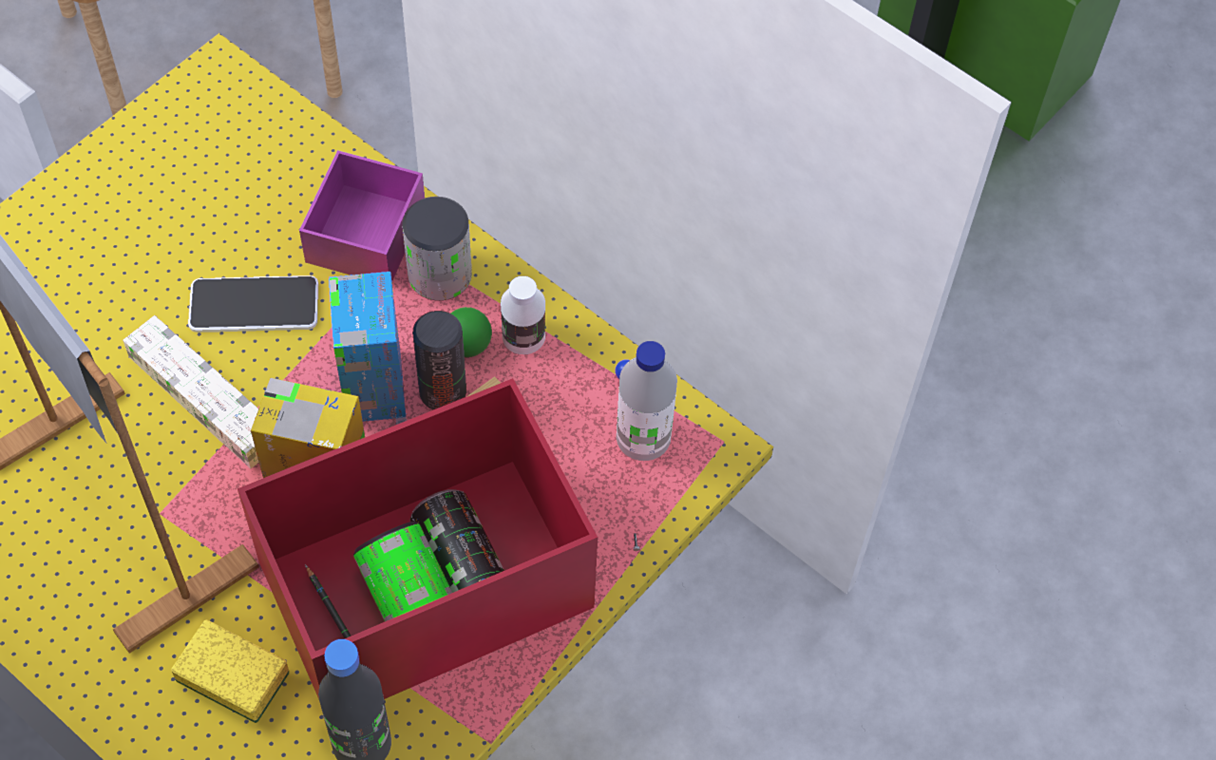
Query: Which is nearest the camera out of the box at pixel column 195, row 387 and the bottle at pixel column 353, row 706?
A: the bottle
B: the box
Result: A
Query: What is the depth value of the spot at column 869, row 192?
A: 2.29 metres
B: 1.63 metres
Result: A
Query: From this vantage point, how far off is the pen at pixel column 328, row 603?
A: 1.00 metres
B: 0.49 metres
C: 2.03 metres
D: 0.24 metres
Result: C
